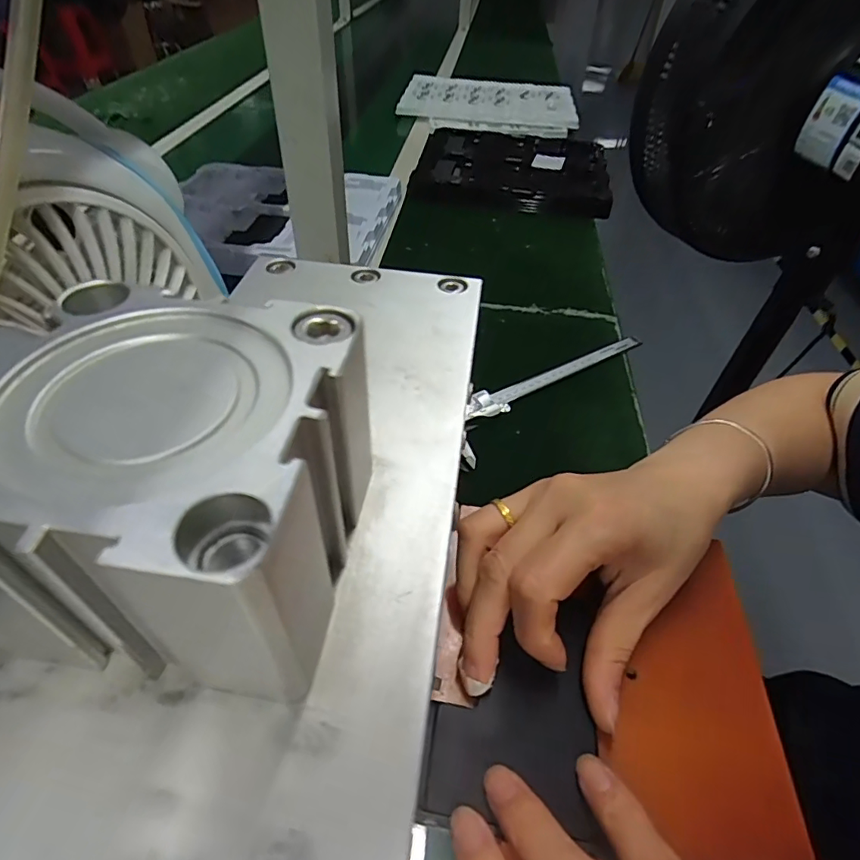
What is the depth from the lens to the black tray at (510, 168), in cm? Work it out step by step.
Edge pixels: (411, 175), (612, 193)
True size across the view ≈ 35.9 cm
Apparent size = √((612 - 411)² + (193 - 175)²) = 202 px
Focal length ≈ 510 px
Depth = focal length × true size / apparent size = 510 × 35.9 / 202 = 90.6 cm
